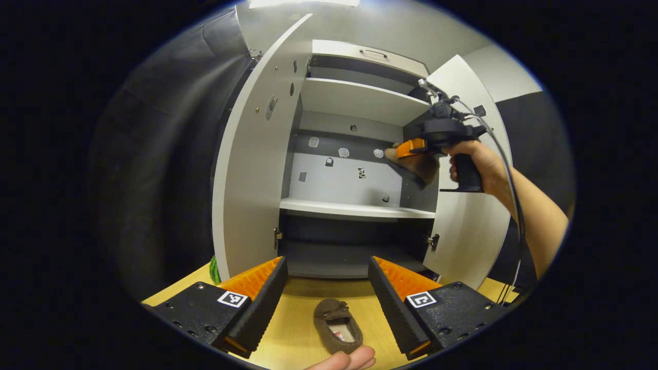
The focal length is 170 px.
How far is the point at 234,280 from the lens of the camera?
85 mm

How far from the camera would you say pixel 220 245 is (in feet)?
0.421

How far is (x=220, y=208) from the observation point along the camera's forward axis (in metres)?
0.130

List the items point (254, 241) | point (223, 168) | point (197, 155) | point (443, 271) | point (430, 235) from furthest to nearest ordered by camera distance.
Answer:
point (197, 155) > point (430, 235) > point (443, 271) > point (254, 241) > point (223, 168)

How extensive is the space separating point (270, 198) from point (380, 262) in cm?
23.2

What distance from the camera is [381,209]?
449 mm

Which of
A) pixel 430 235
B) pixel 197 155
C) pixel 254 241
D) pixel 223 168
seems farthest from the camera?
pixel 197 155

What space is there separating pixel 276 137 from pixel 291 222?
0.411m

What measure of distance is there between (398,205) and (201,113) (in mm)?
949

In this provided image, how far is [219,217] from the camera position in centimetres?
13.0

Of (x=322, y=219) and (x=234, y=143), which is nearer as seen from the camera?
(x=234, y=143)

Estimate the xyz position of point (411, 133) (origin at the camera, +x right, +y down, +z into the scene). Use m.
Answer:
(0.353, -0.255, 0.603)

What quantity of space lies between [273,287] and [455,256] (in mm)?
407

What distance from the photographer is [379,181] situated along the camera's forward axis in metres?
0.671

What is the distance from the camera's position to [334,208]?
0.386m

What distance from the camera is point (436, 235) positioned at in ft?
1.199

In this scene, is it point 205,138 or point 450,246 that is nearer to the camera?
point 450,246

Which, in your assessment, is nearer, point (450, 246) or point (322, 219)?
point (450, 246)

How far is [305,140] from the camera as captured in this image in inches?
25.21

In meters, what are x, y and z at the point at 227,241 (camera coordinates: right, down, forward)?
(-0.103, 0.064, 0.135)

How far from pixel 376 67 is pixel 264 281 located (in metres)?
0.730

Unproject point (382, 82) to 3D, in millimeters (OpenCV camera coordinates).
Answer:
(234, -510, 548)

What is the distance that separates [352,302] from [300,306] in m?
0.148
